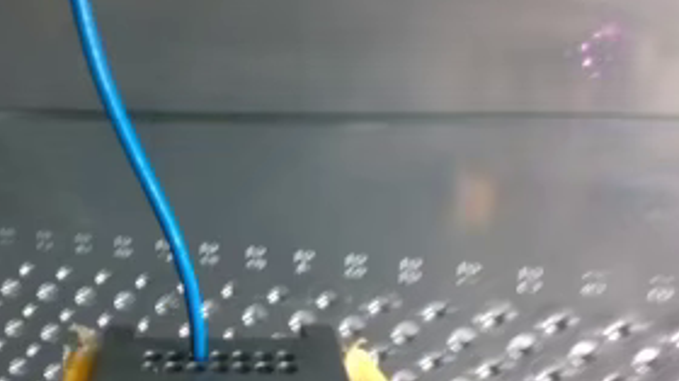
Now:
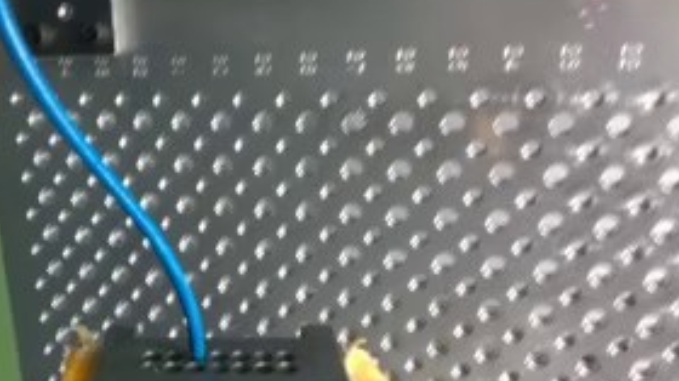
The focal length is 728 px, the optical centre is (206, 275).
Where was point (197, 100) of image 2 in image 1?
[25, 271]
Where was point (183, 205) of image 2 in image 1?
[16, 367]
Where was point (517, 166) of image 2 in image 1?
hidden
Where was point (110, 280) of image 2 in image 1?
out of view
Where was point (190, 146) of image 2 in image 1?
[20, 312]
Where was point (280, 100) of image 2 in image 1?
[99, 278]
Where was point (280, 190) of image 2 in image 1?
hidden
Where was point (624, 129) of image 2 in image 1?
[410, 336]
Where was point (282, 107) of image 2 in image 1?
[102, 285]
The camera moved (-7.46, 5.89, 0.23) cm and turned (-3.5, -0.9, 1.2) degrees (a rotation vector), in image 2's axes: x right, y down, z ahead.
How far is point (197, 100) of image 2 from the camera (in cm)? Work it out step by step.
Same point in image 1: (25, 271)
Lens distortion: small
With the camera's turn undone = (25, 271) rotated by (3.5, 0.9, -1.2) degrees = (36, 230)
Shift in x = 36 - 197 = -161 px
Pixels from centre = 36 - 206 = -170 px
Depth = (focal length * move right - pixels from centre * move ahead) / shift = (728 * (-7.46) - (-170) * 0.23) / (-161) = (-5430.88 - (-39.1)) / (-161) = -5391.78 / (-161) = 33.5 cm
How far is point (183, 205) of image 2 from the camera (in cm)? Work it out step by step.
Same point in image 1: (16, 367)
Lens distortion: small
With the camera's turn undone = (16, 367) rotated by (3.5, 0.9, -1.2) degrees = (31, 326)
Shift in x = 31 - 183 = -152 px
Pixels from centre = 31 - 206 = -175 px
Depth = (focal length * move right - pixels from centre * move ahead) / shift = (728 * (-7.46) - (-175) * 0.23) / (-152) = (-5430.88 - (-40.25)) / (-152) = -5390.63 / (-152) = 35.5 cm
